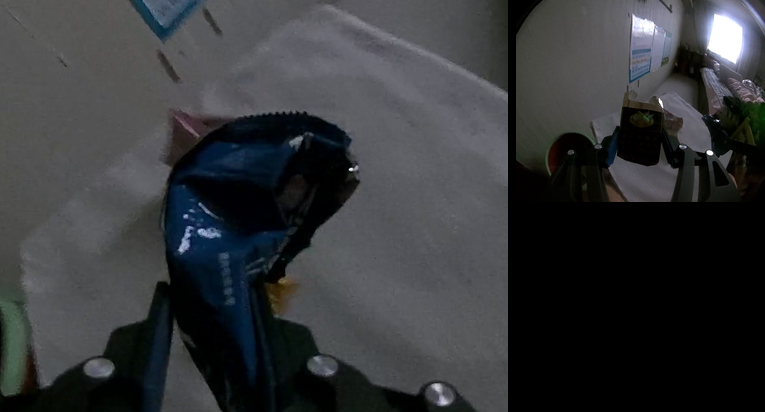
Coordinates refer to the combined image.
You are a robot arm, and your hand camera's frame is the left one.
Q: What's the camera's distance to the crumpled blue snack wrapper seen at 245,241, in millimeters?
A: approx. 123mm
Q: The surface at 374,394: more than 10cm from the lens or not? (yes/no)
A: no
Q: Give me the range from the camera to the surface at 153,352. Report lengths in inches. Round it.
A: approx. 3in
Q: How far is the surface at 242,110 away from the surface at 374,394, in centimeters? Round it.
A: approx. 39cm
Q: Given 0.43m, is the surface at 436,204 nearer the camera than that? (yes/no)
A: yes
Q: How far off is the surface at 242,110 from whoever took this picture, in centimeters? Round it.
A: approx. 43cm
